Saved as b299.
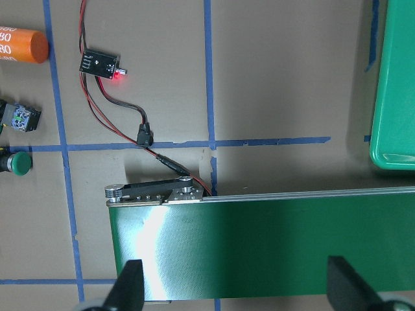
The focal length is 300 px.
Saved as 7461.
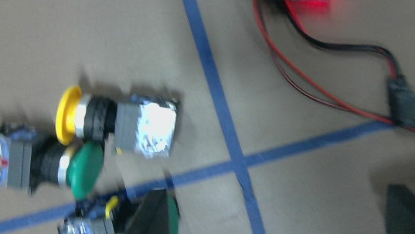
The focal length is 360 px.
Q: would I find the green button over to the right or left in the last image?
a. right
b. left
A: b
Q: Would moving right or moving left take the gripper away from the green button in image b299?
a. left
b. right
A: b
